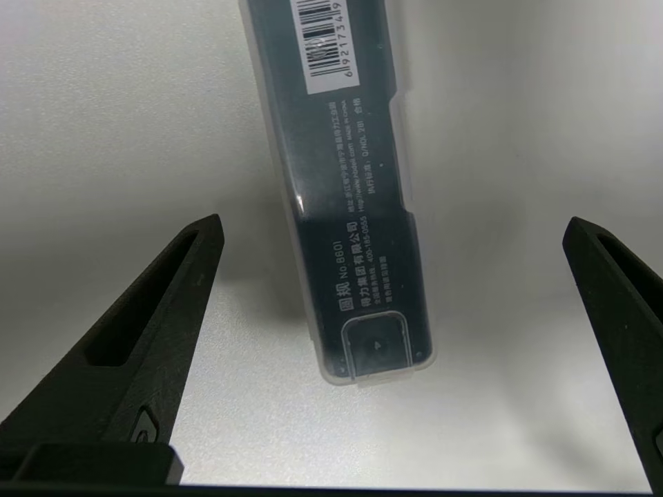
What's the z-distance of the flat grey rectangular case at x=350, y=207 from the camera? 122 mm
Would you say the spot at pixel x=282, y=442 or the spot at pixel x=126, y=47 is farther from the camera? the spot at pixel x=282, y=442
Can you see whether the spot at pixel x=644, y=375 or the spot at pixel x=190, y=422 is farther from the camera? the spot at pixel x=190, y=422
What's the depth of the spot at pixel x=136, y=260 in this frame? 138 mm
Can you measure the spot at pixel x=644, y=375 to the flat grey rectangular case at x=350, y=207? 76 mm
